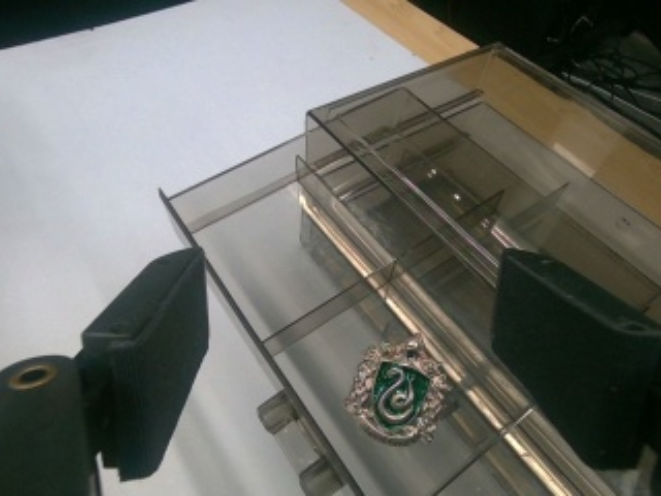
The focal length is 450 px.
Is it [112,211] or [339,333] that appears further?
[112,211]

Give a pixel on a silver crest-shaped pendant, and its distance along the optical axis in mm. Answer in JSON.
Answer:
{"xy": [399, 391], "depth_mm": 162}

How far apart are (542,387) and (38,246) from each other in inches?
11.66

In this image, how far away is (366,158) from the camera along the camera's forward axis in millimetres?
192

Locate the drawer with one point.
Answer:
(319, 311)

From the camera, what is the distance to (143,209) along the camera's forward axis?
30.0 cm

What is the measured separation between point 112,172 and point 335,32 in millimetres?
271

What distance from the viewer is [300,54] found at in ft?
1.401

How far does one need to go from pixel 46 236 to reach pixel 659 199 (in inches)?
13.50

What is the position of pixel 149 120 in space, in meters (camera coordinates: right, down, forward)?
(-0.146, -0.103, 0.354)

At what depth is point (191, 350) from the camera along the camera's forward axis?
0.279 ft

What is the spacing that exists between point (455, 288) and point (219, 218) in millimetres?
109

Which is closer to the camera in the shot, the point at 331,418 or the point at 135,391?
the point at 135,391

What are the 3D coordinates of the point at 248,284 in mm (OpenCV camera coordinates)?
(-50, 22, 273)

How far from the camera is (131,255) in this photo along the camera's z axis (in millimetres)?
277

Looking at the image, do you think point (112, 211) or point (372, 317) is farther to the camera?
point (112, 211)

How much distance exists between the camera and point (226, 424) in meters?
0.223

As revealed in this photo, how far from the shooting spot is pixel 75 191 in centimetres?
30.4

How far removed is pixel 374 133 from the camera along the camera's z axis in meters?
0.232
